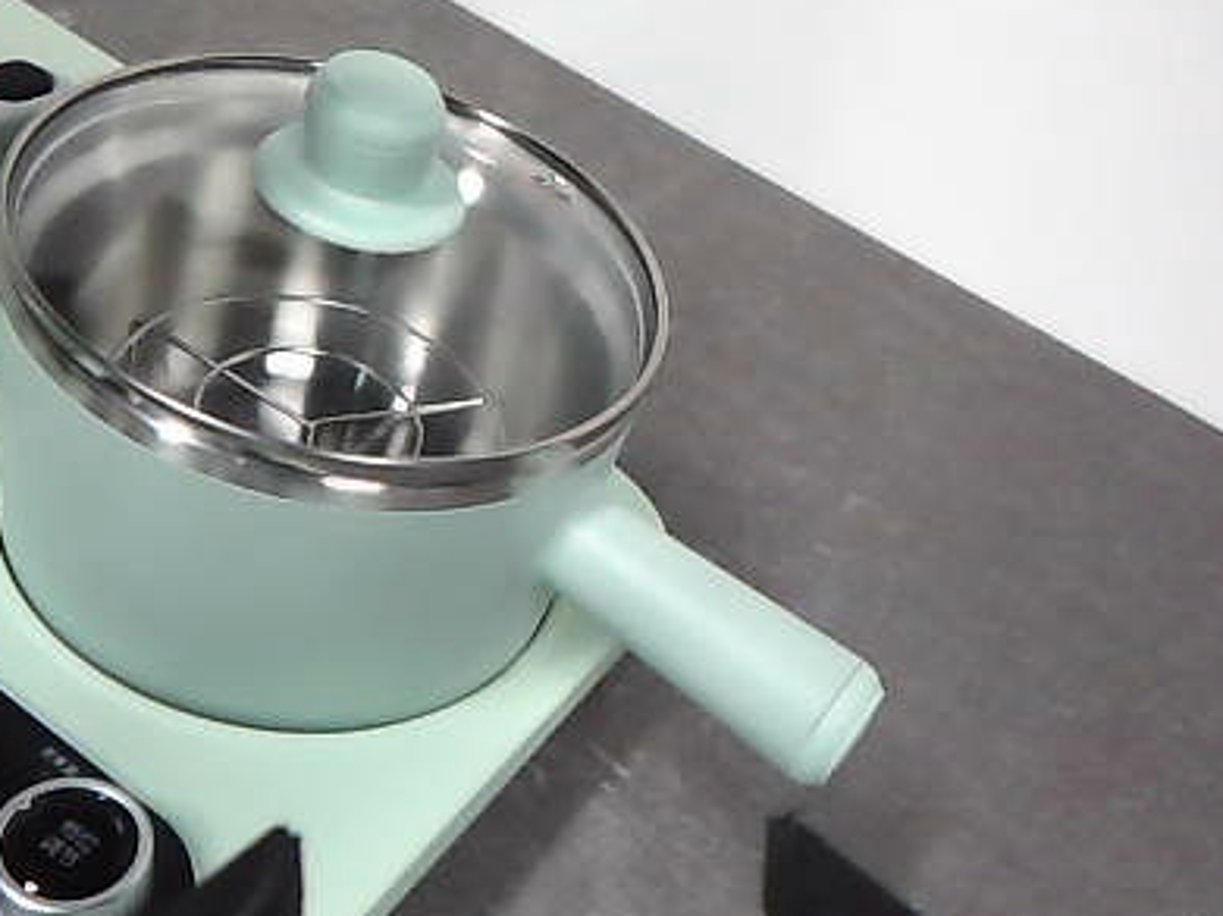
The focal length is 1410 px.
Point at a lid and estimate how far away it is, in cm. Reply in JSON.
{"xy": [305, 334], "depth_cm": 38.6}
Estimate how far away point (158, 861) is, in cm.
30.7
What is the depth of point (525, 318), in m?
0.388
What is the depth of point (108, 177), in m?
0.345
